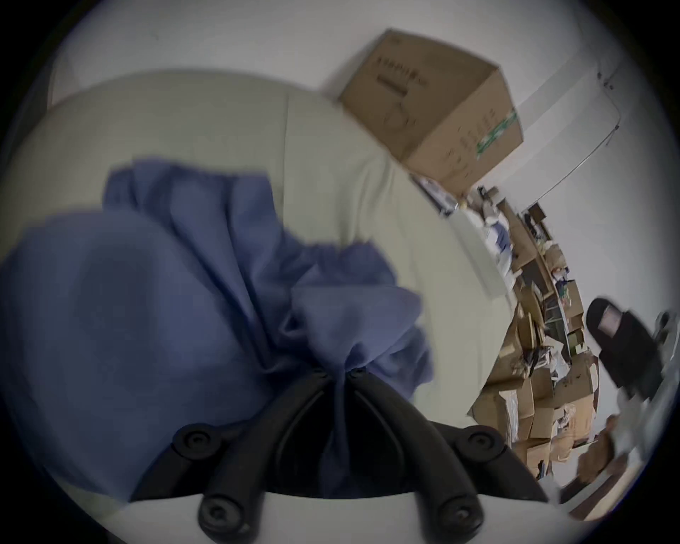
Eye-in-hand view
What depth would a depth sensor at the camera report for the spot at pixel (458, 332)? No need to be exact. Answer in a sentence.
From the lens, the spot at pixel (458, 332) is about 0.28 metres away.
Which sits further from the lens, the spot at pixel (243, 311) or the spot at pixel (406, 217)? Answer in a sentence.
Between the spot at pixel (243, 311) and the spot at pixel (406, 217), the one that lies farther from the camera is the spot at pixel (406, 217).
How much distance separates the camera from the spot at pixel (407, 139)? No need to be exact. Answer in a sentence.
In this image, the depth of the spot at pixel (407, 139) is roughly 0.53 metres.
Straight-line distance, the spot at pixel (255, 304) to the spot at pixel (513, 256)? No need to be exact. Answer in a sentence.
The distance of the spot at pixel (255, 304) from the spot at pixel (513, 256) is about 1.39 metres.
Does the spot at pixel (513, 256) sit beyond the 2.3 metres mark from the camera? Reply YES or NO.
NO
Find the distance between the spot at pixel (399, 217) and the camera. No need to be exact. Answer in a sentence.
The spot at pixel (399, 217) lies at roughly 0.35 metres from the camera.
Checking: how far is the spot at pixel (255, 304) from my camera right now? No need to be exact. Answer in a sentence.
Measured from the camera, the spot at pixel (255, 304) is 0.13 metres away.
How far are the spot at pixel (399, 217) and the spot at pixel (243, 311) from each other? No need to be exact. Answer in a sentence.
The Euclidean distance from the spot at pixel (399, 217) to the spot at pixel (243, 311) measures 0.31 metres.
